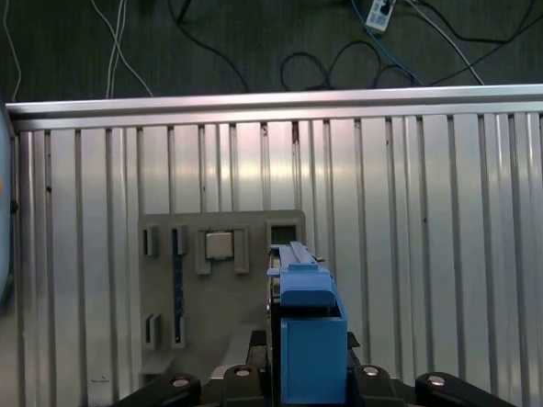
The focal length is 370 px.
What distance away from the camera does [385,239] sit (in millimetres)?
461

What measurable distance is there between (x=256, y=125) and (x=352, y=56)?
100.9 cm

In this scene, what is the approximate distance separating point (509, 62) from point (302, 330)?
1.596m

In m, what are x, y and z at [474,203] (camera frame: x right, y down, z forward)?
(0.261, 0.000, 0.461)

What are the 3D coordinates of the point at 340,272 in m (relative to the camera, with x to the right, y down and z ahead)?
(0.087, 0.087, 0.459)

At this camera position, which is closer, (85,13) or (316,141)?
(316,141)

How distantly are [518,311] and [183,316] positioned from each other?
424mm

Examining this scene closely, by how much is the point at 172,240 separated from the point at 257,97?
8.18 inches

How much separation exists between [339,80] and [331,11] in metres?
0.256

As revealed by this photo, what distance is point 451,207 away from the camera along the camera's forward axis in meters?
0.462

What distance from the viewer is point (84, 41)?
134.3cm

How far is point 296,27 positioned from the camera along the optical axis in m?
1.326

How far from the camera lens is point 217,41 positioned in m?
1.329

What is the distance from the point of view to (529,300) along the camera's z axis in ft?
1.495

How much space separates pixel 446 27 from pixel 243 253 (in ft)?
4.347

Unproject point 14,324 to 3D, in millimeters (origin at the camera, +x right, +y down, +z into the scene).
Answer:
(-328, 155, 463)

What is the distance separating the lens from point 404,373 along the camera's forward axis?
45.3 cm

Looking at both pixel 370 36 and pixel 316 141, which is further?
pixel 370 36

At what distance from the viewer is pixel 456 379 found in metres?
0.109

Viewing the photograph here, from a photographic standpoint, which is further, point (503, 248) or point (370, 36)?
point (370, 36)

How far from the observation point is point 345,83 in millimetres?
1321
